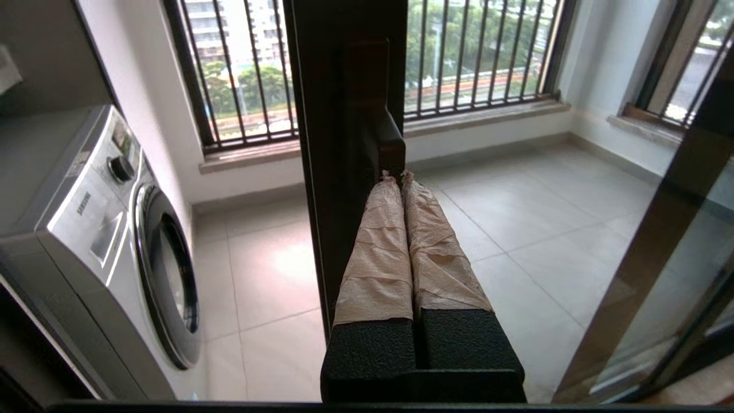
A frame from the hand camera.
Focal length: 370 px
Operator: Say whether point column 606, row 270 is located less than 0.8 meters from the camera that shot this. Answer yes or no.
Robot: no
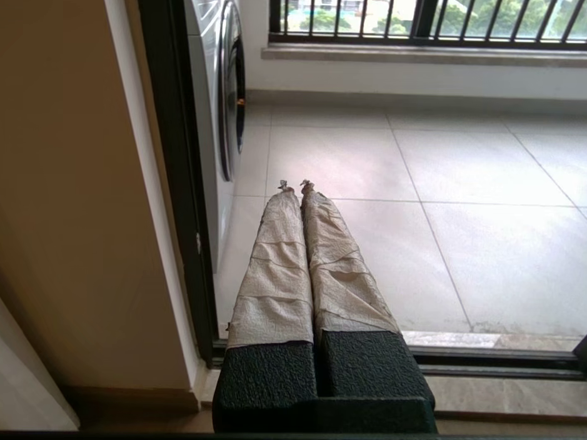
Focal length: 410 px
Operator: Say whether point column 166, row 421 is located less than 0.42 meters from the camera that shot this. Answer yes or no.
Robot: no
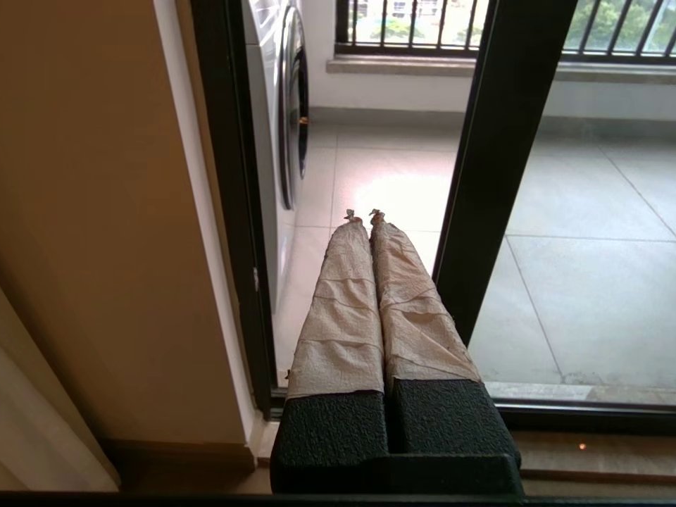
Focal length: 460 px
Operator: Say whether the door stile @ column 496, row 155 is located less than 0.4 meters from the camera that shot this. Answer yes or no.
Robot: no
